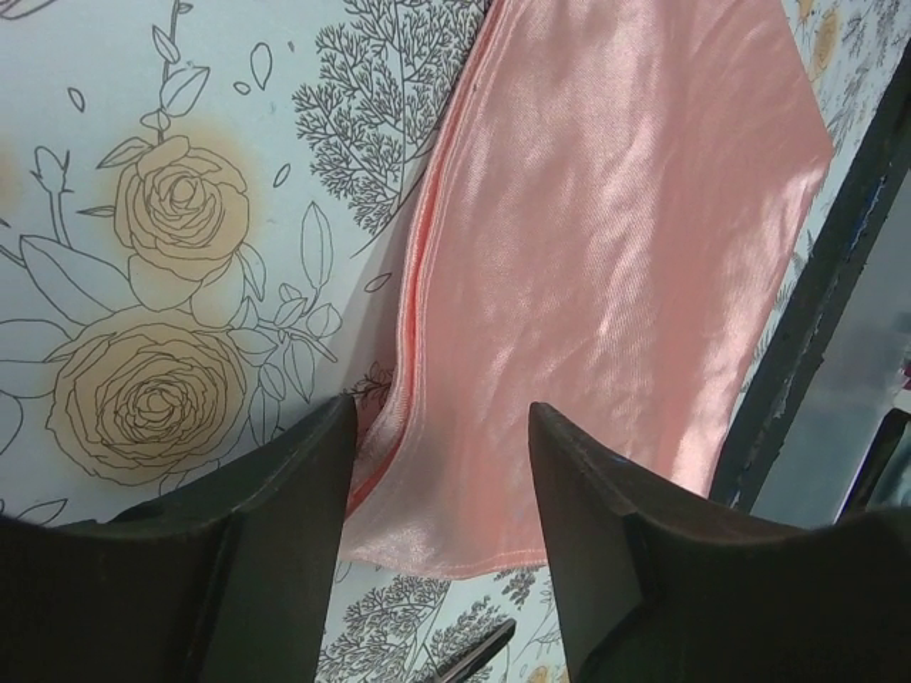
**Question:** Camera view: the cloth at pixel (634, 150) left or right of the gripper?
**Answer:** right

**Question:** In this picture, how far from the camera is the cloth at pixel (634, 150)? A rough figure will do.
**Answer:** 20 cm

